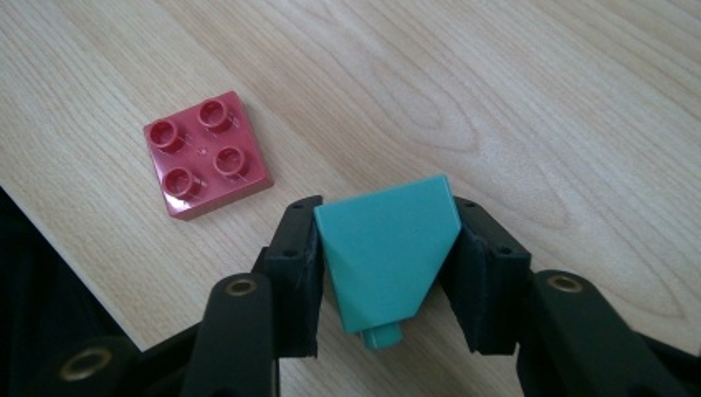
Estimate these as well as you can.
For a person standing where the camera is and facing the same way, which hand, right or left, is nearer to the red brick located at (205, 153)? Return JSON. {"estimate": "left"}
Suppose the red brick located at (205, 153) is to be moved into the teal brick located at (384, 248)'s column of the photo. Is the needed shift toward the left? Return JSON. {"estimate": "no"}
